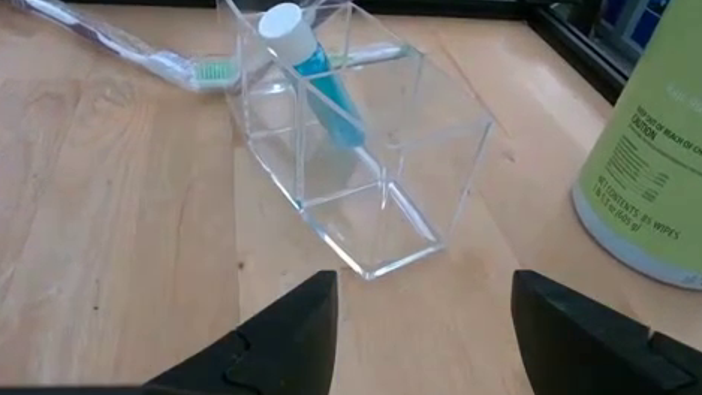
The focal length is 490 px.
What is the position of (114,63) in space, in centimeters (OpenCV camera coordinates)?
(-16.8, -9.5, 35.4)

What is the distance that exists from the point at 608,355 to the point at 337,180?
0.21m

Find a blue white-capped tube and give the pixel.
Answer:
[316, 69]

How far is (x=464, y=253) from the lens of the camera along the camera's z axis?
0.25 m

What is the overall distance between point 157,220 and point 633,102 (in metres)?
0.24

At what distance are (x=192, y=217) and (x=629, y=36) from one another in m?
3.19

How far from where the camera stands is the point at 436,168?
0.982 ft

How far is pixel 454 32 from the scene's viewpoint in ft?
1.53

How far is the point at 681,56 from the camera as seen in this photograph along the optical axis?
198 millimetres

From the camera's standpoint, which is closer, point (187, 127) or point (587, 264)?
point (587, 264)

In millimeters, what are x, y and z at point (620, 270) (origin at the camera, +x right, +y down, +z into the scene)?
(144, 39, 248)

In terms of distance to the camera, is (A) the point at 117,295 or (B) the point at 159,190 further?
(B) the point at 159,190

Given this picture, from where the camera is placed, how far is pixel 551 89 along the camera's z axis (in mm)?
398

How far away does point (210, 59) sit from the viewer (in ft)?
1.20

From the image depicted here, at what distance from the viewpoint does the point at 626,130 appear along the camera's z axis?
0.760 feet

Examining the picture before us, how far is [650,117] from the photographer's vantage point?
0.710ft

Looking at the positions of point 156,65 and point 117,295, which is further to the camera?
point 156,65
